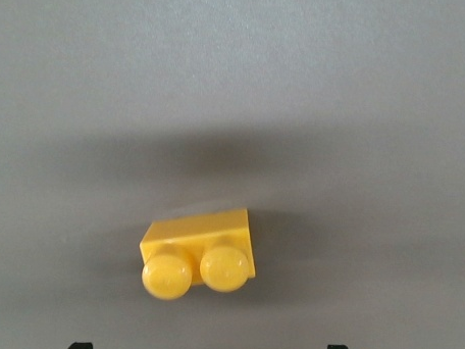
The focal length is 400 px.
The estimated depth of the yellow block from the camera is 9.1 inches.
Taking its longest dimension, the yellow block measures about 2.4 inches.
